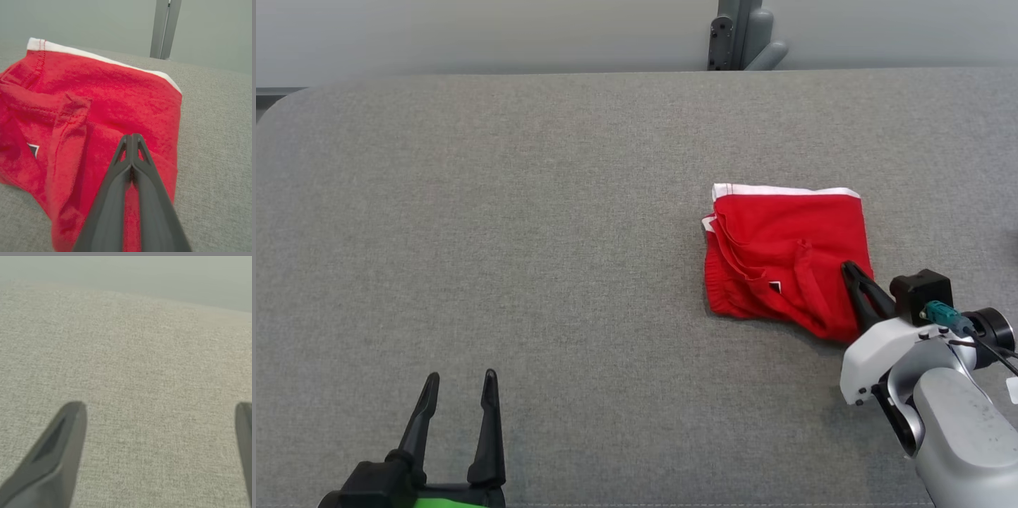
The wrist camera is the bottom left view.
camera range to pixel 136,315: 396 mm
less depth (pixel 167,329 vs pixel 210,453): pixel 210,453
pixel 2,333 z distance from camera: 331 mm
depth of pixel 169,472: 226 mm
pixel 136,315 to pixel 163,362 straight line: 94 mm
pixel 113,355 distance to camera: 323 mm
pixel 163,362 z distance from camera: 322 mm
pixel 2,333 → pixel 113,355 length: 99 mm
